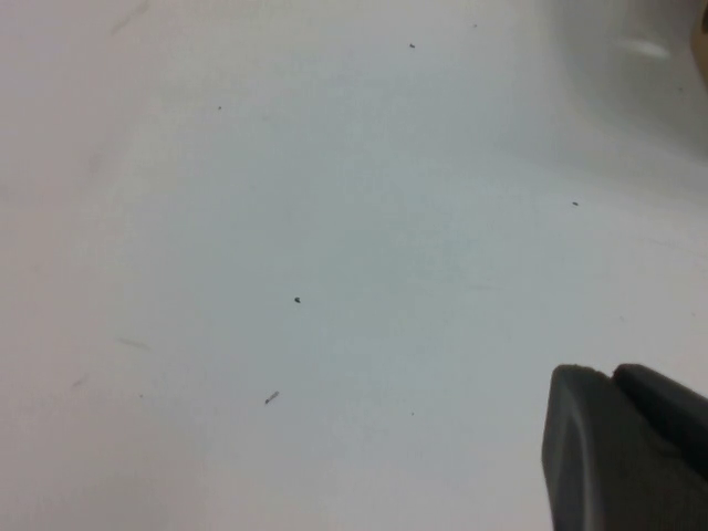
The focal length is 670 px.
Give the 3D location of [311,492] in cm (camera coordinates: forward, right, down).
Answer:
(22.1, -1.3, 7.0)

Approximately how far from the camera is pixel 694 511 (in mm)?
70

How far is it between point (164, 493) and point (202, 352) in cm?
5.8

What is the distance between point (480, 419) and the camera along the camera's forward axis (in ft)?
0.825

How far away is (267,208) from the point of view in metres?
0.323

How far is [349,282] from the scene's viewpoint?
29.4cm

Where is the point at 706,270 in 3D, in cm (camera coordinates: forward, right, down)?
(33.6, 17.7, -0.5)

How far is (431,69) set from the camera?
450mm

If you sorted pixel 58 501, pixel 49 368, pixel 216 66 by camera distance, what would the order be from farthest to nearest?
pixel 216 66
pixel 49 368
pixel 58 501

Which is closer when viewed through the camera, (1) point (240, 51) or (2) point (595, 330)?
(2) point (595, 330)

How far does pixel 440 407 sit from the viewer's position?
0.253 meters

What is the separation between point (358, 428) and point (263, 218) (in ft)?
0.395

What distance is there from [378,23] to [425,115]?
0.123 meters

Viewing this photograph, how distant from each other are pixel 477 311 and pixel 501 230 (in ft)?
0.201

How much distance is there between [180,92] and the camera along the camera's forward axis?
38.5 centimetres

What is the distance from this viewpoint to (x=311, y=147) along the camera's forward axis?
365 millimetres

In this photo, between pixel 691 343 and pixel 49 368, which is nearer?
pixel 49 368

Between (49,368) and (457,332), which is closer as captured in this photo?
(49,368)

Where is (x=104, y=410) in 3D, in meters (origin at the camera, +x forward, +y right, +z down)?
(0.232, -0.084, 0.045)

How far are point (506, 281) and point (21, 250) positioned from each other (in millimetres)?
210

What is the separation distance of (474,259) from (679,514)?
0.252 m

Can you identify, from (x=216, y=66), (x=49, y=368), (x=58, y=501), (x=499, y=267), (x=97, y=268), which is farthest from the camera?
(x=216, y=66)

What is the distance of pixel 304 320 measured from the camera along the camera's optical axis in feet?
0.901
